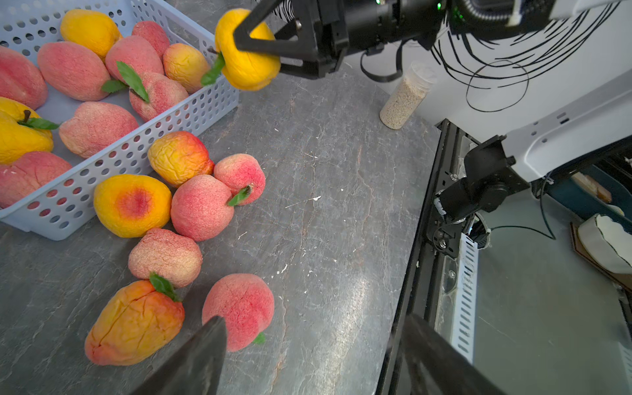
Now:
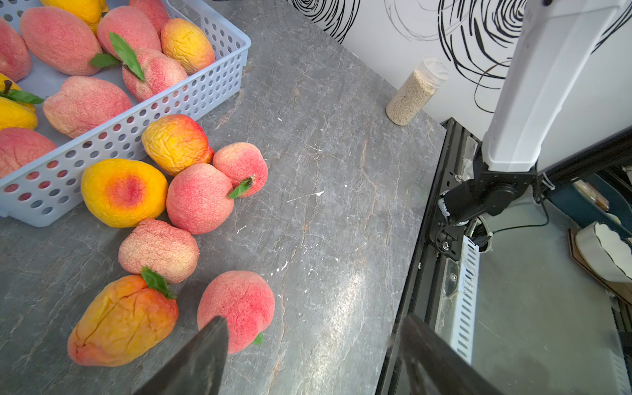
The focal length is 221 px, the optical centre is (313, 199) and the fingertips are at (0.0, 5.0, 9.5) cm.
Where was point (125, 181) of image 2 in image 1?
[133, 194]
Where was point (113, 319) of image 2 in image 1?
[125, 320]
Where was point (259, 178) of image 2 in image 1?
[257, 187]
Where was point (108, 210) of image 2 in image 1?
[118, 221]
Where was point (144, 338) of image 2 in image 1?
[154, 338]
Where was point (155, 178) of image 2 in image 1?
[160, 191]
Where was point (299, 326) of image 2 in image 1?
[300, 325]
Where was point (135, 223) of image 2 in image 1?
[142, 232]
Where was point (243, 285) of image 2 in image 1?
[243, 285]
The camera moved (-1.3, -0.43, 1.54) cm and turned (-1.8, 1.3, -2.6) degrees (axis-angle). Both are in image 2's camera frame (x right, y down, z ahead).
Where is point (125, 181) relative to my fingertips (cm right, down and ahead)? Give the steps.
In image 1: (133, 194)
Lens distortion: small
With the camera's turn undone = (133, 194) rotated by (1.8, -1.3, 2.6) degrees = (125, 178)
Shift in y = 178 - 181 = -3 px, too small to triangulate
Depth ≈ 21.3 cm
Right of the camera ≈ -18.2 cm
Down from the camera ≈ -1.6 cm
From the fingertips = (right, down, depth) - fingertips = (-18.2, -1.6, 21.3) - (0.0, 5.0, 9.5) = (-18.2, -6.6, 11.8) cm
Would the fingertips close on that exact spot? no
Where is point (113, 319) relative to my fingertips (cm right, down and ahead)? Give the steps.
In image 1: (125, 320)
Lens distortion: small
With the camera's turn undone = (125, 320) rotated by (1.8, -1.3, 2.6) degrees = (114, 305)
Shift in y = 305 - 319 = -14 px
Pixels from centre = 305 - 199 = 106 px
Depth = (focal length * move down - pixels from centre * move ahead) / shift = (221 * (-0.43) - 106 * 1.54) / (-14) = (-95.03 - 163.24) / (-14) = -258.27 / (-14) = 18.4 cm
Right of the camera ≈ -16.7 cm
Down from the camera ≈ 9.4 cm
From the fingertips = (right, down, depth) - fingertips = (-16.7, 9.4, 18.4) - (0.0, 5.0, 9.5) = (-16.7, 4.4, 8.9) cm
Would the fingertips close on that exact spot? no
